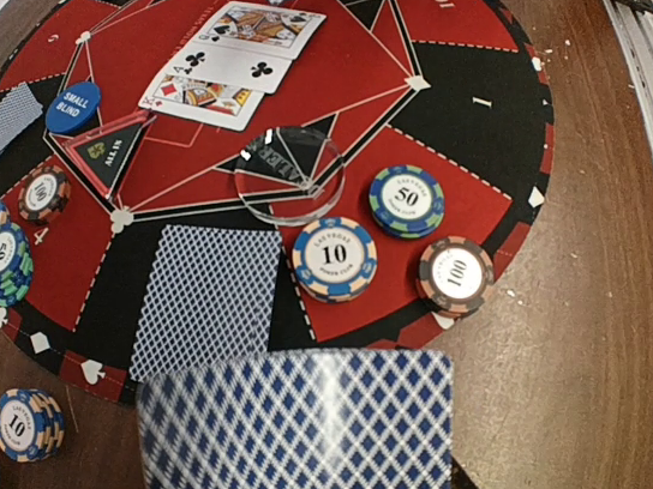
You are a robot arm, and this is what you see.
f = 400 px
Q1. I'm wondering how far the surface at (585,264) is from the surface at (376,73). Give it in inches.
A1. 7.1

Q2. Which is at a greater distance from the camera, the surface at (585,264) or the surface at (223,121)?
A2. surface at (223,121)

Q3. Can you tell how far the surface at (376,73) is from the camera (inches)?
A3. 10.0

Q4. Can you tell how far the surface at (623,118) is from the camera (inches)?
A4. 9.9

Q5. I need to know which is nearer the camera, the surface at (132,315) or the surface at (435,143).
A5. surface at (132,315)

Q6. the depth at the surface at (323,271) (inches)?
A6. 7.4

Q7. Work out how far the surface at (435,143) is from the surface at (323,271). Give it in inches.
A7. 4.3

